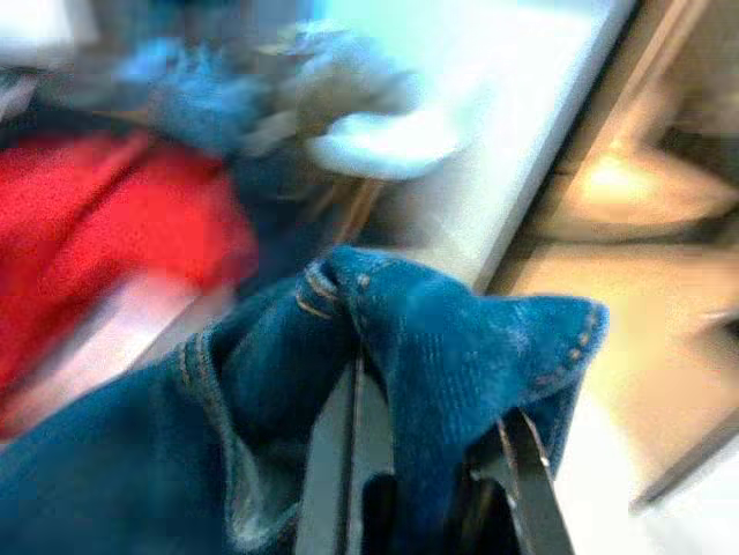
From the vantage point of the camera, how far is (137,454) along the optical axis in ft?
0.335

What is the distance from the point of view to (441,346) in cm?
6.6

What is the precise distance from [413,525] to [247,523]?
0.042 metres

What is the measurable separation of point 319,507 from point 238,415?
4.5cm

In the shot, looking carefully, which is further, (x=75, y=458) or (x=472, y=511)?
(x=75, y=458)

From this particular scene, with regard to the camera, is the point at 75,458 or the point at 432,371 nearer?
the point at 432,371

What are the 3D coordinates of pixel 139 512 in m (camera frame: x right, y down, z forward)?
(-0.050, 0.051, 0.100)

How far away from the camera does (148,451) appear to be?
0.102 m

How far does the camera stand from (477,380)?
0.207 feet

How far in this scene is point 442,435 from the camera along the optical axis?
0.061 metres

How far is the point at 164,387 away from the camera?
0.104 m

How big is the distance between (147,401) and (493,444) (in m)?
0.078

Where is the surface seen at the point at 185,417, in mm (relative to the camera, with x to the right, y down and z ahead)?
(-40, 31, 101)

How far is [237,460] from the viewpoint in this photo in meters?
0.096

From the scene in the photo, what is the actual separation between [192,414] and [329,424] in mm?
46

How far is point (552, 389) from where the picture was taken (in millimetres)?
70

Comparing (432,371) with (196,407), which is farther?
(196,407)

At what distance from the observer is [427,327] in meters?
0.068

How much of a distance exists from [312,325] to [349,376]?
0.062ft

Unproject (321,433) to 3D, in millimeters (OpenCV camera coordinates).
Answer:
(-7, 23, 67)

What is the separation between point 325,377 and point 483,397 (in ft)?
0.130
